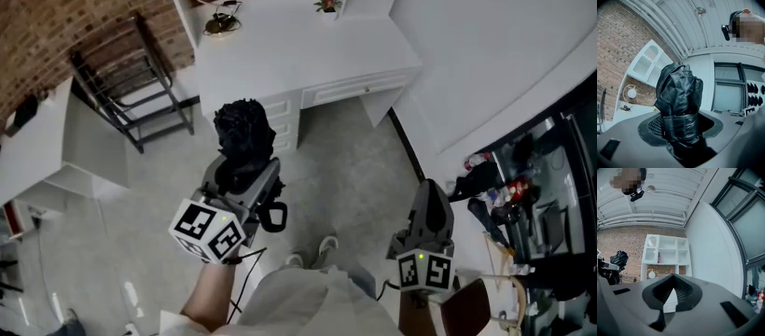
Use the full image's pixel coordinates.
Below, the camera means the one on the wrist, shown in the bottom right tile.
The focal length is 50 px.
Q1. Not the pixel distance, the real one: how far is the spot at pixel column 707, row 255 from the spot at pixel column 676, row 206 (centimetres)? A rough figure will do.
A1. around 173 cm

Q2. depth of the spot at pixel column 707, row 255
[centimetres] A rough figure will do.
A2. around 89 cm

Q3. How far would I have to move to get from the spot at pixel column 646, row 230 to the spot at pixel column 652, row 239 in a straight line (centimetres)? A rough figure will do.
A3. around 73 cm

